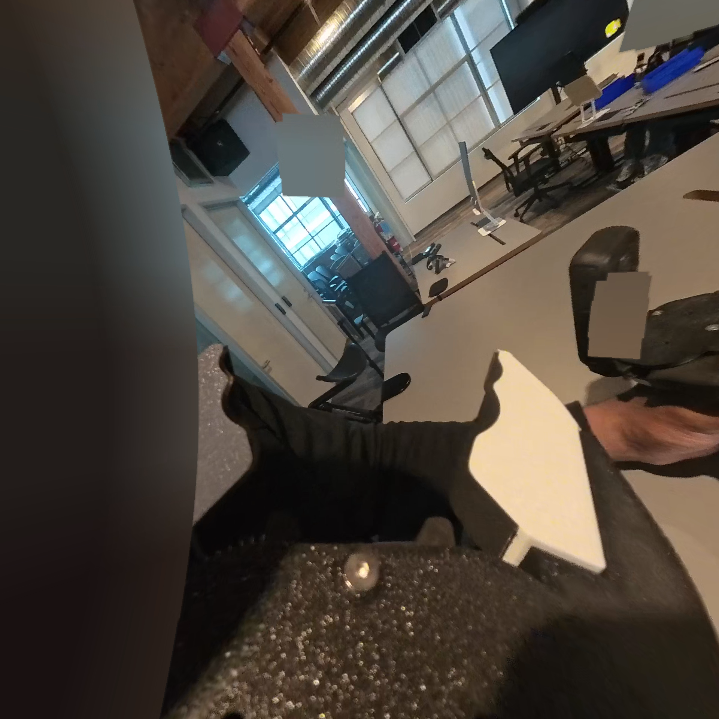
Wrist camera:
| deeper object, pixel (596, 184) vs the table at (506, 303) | pixel (596, 184) |
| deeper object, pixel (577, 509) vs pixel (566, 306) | pixel (566, 306) |
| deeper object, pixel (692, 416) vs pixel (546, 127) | pixel (546, 127) |
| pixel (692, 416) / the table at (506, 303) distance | 1.4 ft |
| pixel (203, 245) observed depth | 9.7 ft |
